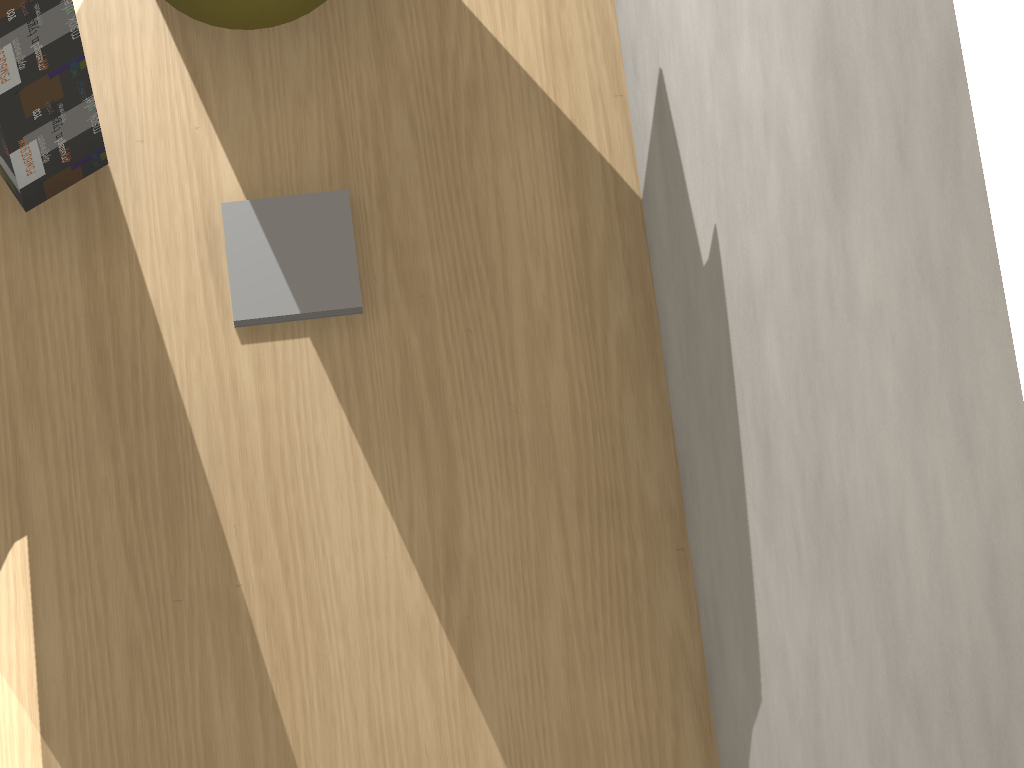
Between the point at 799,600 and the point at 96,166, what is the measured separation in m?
0.423

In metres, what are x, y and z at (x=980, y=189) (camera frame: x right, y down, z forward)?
(0.088, -0.036, 0.646)

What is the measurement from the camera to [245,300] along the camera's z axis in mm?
1258

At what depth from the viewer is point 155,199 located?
50.35 inches

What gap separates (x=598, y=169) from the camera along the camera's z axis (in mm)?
1286

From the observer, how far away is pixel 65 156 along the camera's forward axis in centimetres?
125.5

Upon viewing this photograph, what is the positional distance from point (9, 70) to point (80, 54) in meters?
0.031

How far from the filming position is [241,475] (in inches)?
48.86

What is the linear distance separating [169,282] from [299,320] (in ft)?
0.165

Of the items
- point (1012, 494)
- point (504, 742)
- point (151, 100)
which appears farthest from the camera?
point (151, 100)

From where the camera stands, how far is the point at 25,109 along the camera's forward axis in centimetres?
120.5

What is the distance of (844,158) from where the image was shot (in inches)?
31.56

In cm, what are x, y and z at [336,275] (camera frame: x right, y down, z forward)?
(-6.4, -4.0, 126.2)

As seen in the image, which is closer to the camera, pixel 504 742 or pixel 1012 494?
pixel 1012 494

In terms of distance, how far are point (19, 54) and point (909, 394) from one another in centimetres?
50.6

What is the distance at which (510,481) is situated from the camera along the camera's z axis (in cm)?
124.2

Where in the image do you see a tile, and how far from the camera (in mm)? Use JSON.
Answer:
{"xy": [291, 258], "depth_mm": 1264}

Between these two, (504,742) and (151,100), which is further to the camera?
(151,100)
